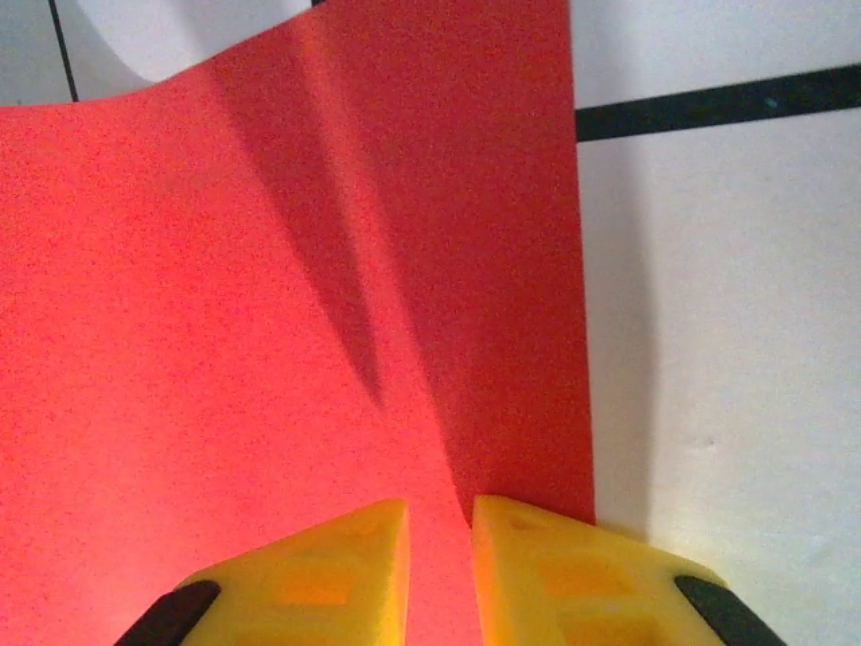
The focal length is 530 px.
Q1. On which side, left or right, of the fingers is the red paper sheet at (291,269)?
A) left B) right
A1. A)

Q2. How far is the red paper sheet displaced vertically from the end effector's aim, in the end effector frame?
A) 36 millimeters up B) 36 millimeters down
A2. A)

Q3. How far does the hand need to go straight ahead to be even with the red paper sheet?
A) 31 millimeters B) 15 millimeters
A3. A)

